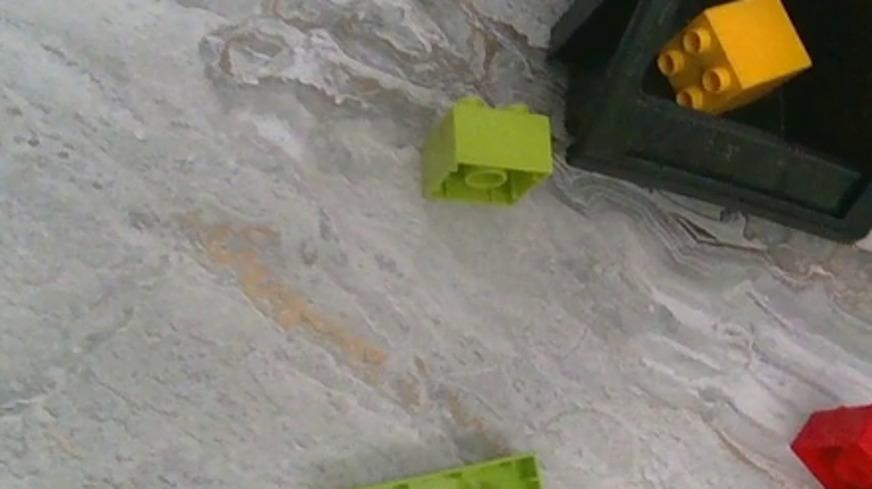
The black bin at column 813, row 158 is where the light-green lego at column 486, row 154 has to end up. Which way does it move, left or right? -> right
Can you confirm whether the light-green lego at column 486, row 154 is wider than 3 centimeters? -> yes
